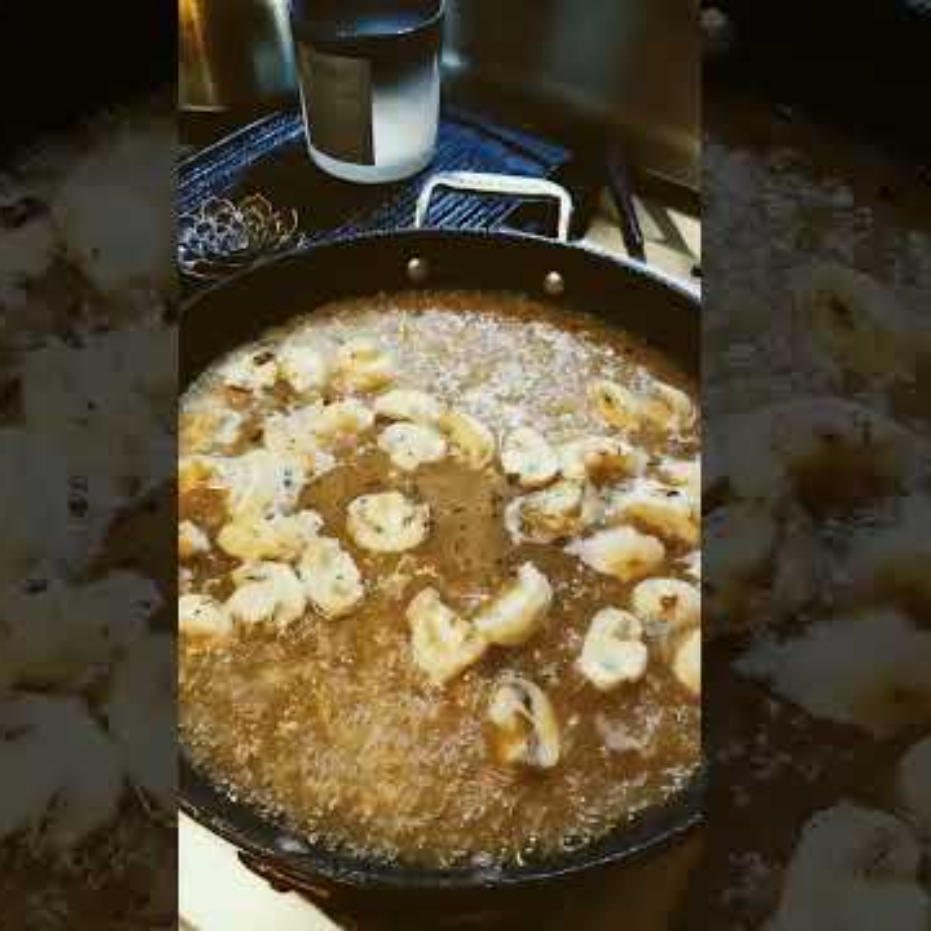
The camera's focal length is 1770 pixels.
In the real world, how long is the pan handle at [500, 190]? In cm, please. Around 8.1cm
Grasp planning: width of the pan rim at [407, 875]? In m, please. Around 0.267m
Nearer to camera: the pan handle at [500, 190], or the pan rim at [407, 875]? The pan rim
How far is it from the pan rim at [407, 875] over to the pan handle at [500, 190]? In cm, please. Around 40.5cm
